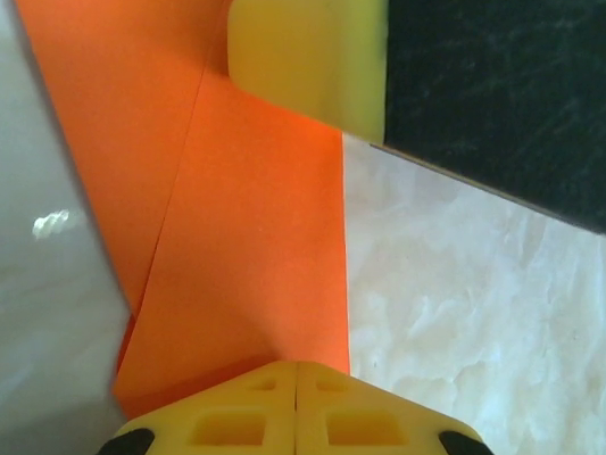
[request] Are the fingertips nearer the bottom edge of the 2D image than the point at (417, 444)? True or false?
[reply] False
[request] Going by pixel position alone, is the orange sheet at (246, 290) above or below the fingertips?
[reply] Above
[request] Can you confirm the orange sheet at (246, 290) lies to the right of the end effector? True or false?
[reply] False
